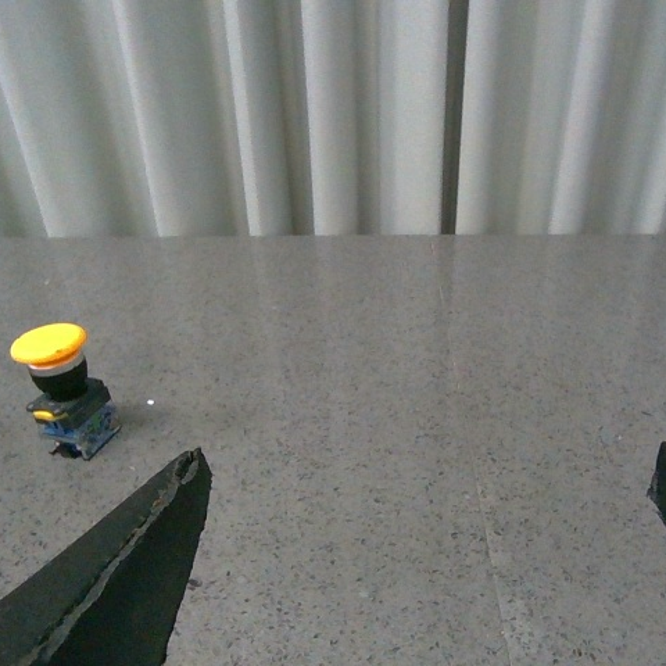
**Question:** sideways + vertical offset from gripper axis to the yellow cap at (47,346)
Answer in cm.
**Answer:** Shift 18.9 cm to the left and 8.7 cm down.

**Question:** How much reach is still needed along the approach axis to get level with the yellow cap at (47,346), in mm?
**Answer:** 188 mm in the pointing direction.

